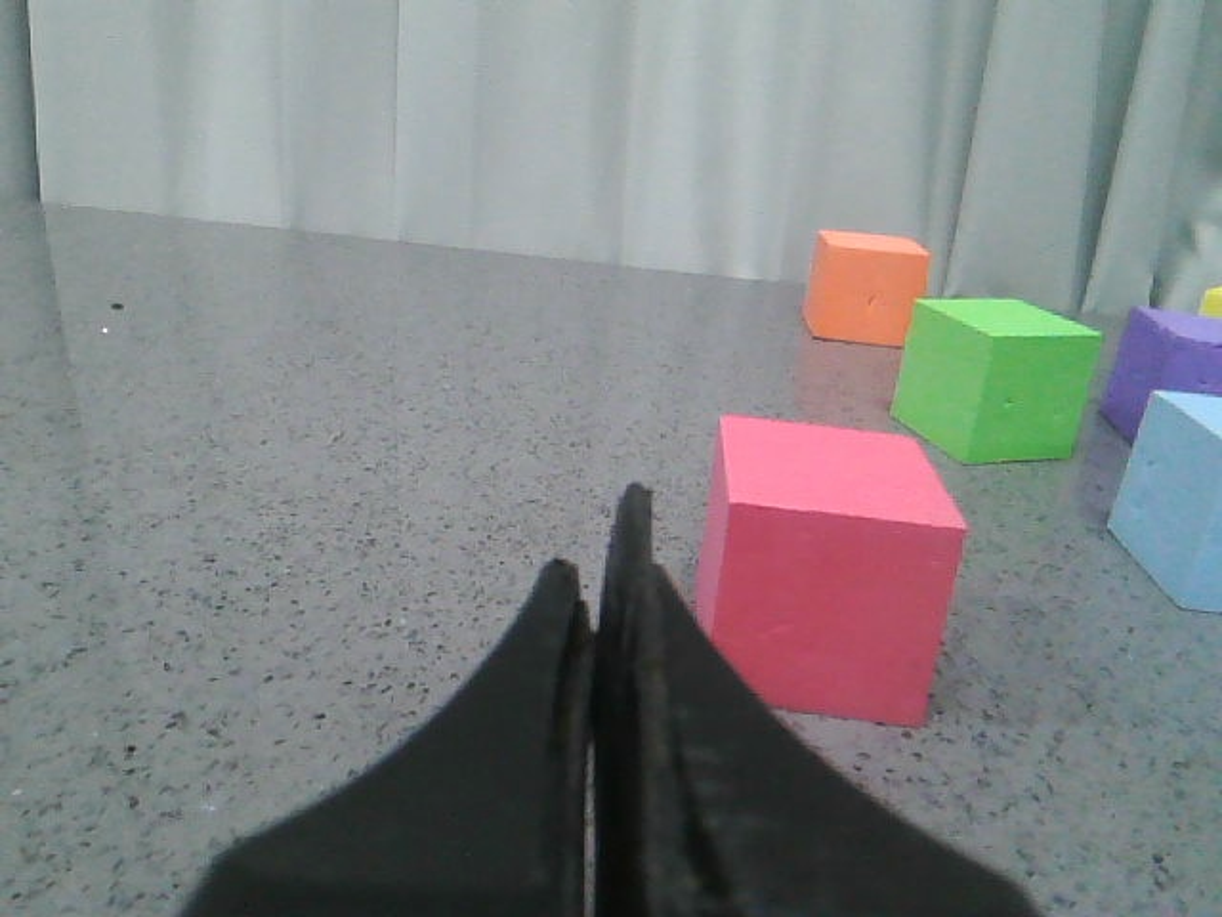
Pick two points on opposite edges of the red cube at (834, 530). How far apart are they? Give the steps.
Physical span ~ 8.5 cm
Opposite edges: (810, 713), (849, 428)
Apparent span = sqrt((849 - 810)**2 + (713 - 428)**2) = 288 px
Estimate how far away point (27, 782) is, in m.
0.208
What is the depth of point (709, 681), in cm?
8.4
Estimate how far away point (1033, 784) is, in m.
0.237
